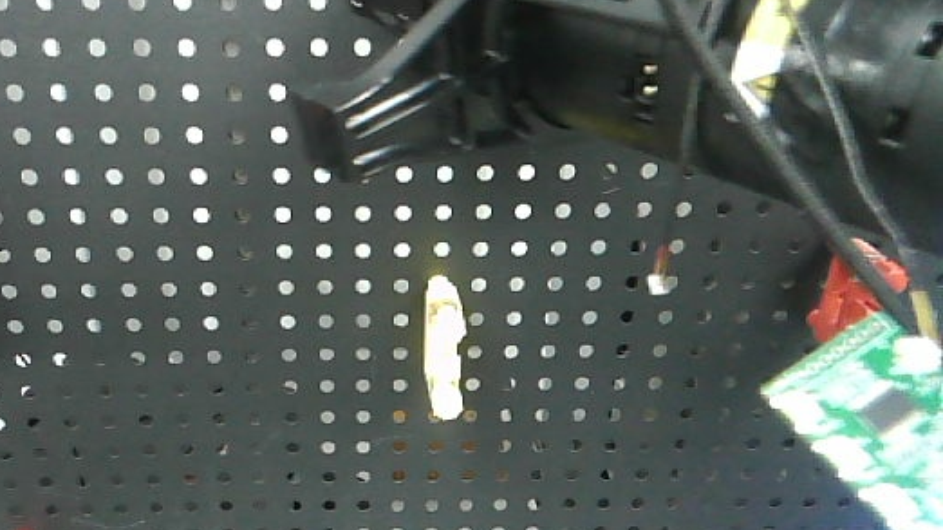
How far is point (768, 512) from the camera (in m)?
0.416
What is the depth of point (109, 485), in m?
0.404
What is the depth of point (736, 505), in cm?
41.6
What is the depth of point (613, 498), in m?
0.411
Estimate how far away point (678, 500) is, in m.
0.413
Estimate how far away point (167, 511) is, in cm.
41.1
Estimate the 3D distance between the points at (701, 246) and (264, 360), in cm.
18.6
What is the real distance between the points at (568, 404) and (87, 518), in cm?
22.5
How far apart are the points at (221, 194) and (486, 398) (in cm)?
14.3
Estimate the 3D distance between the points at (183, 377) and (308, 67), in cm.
14.0
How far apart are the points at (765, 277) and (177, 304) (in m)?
0.242
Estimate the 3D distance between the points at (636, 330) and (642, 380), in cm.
2.6
